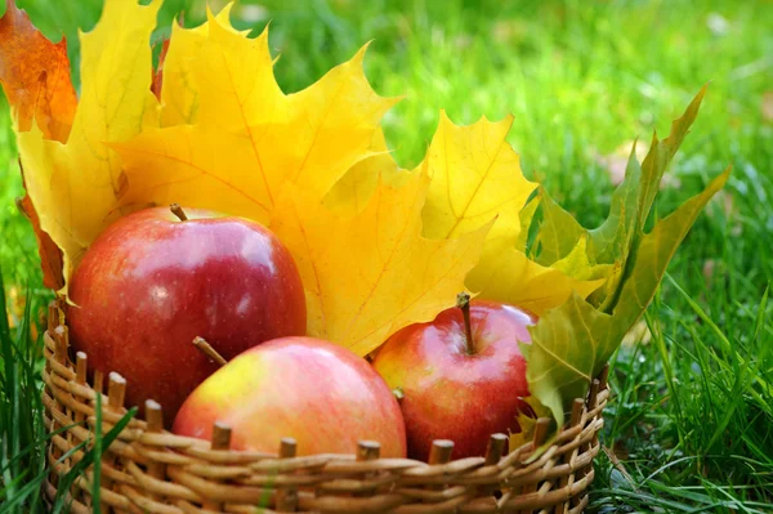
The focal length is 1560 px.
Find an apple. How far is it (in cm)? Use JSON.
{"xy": [181, 298], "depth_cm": 51.5}
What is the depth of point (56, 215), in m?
0.536
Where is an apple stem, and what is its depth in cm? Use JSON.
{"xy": [467, 320], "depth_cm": 52.5}
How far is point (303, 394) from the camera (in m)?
0.488
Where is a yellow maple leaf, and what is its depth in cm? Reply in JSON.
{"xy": [251, 129], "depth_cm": 56.5}
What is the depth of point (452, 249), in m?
0.538
